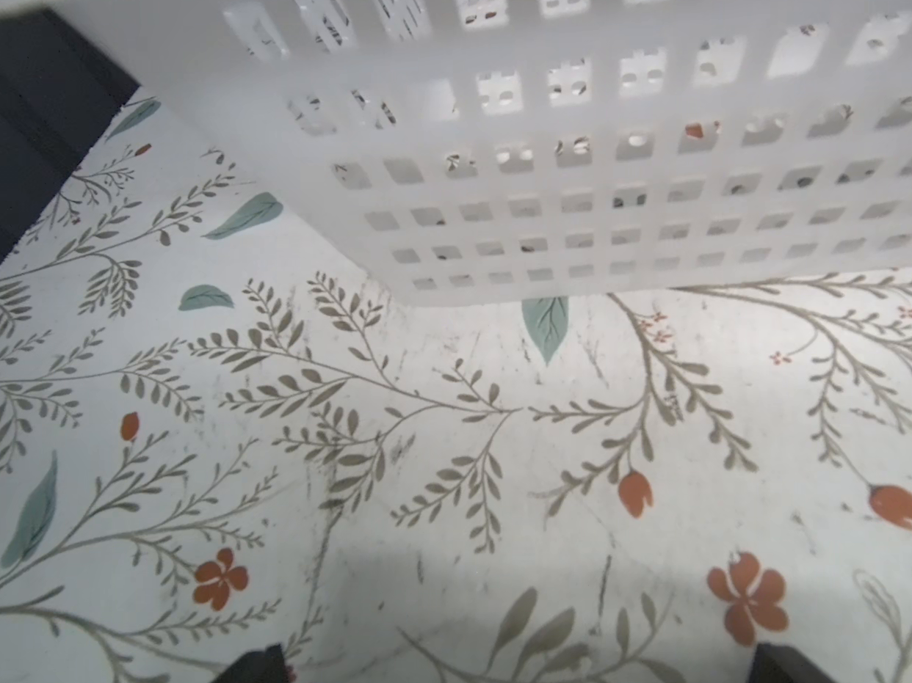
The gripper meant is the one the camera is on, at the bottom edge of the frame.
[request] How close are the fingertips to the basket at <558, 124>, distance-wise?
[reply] 9.8 cm
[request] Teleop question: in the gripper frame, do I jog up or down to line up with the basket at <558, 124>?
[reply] up
